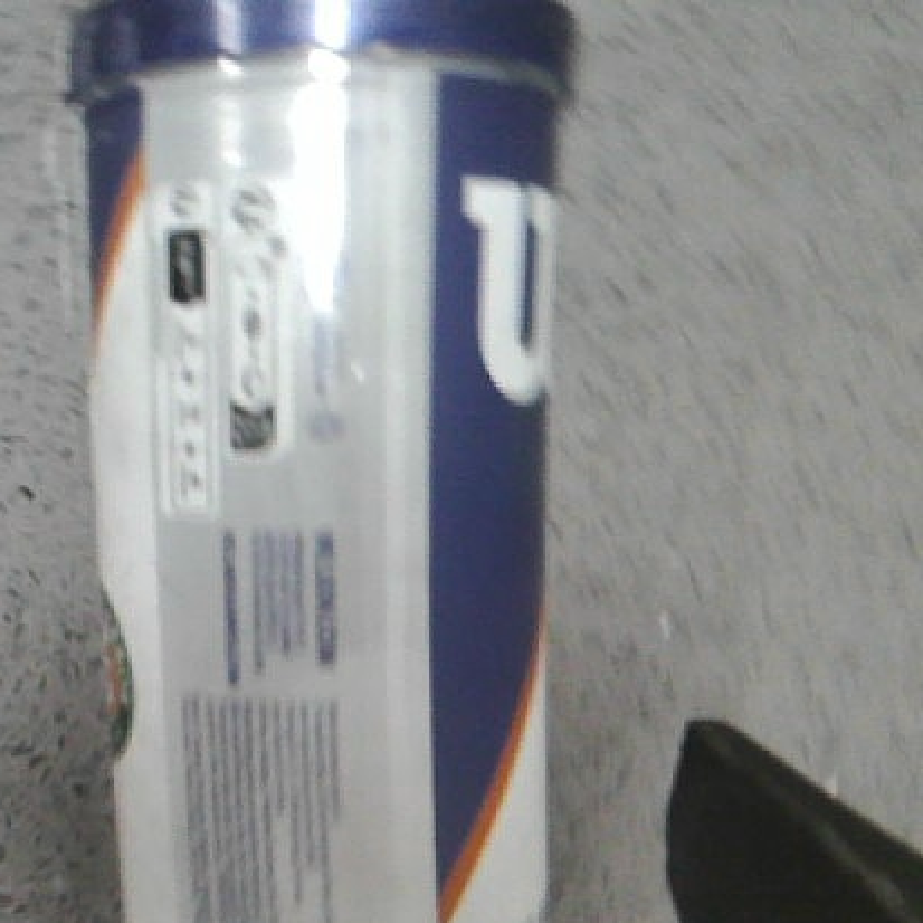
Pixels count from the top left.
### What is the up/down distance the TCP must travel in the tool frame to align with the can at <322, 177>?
up: 64 mm

